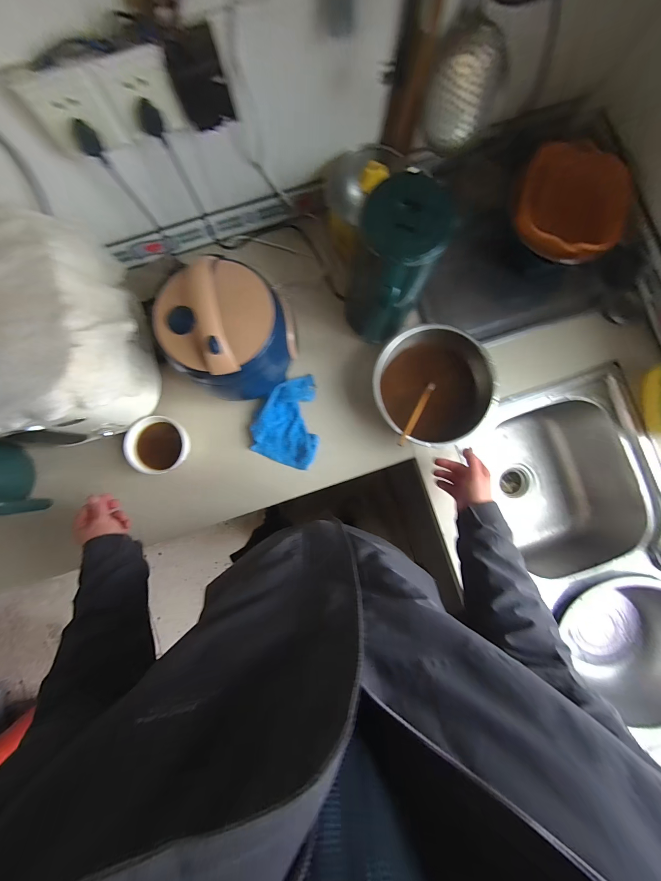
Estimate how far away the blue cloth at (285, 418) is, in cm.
63.1
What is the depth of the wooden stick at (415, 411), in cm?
58.7
